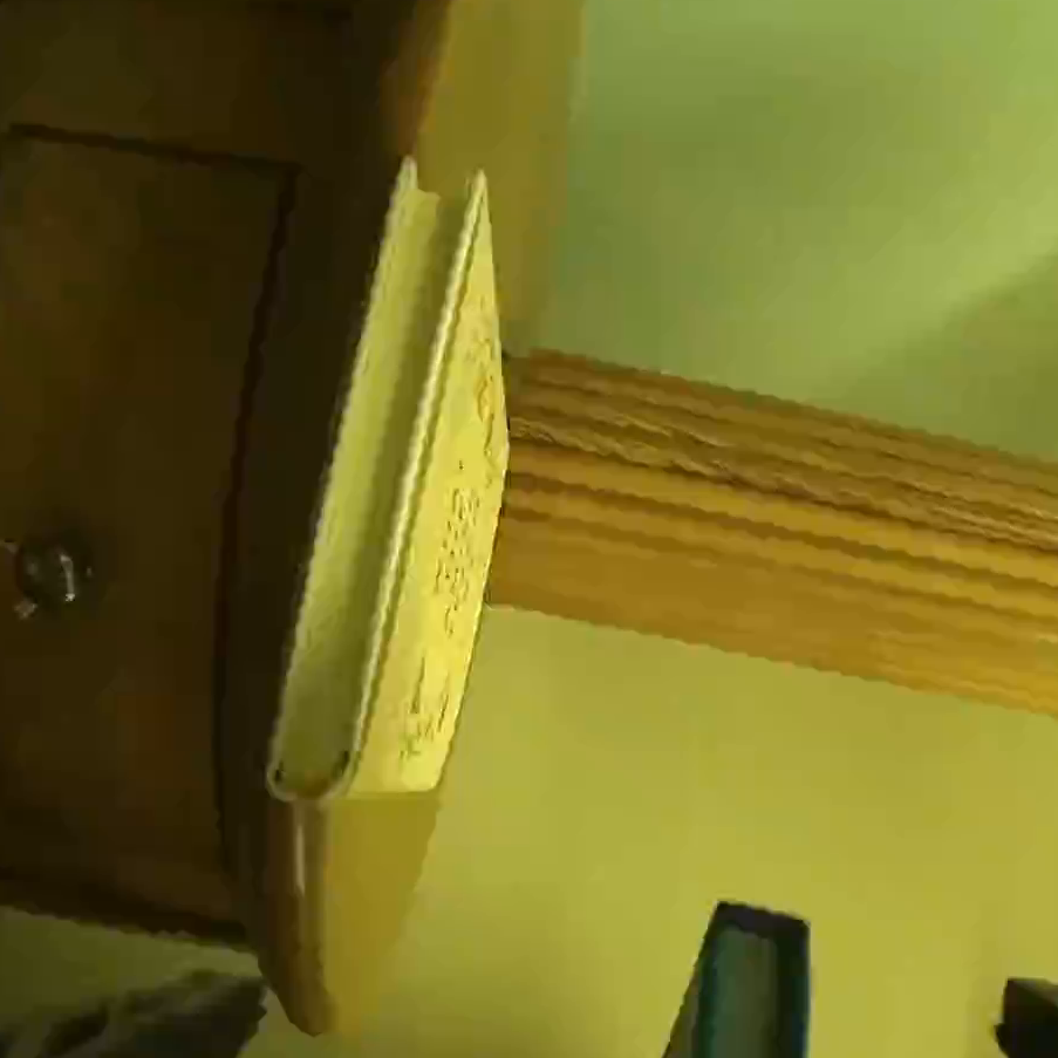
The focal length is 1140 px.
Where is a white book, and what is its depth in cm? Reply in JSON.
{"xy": [417, 464], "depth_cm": 22.6}
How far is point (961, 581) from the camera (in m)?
0.49
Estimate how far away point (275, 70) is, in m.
0.27
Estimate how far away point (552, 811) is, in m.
1.32
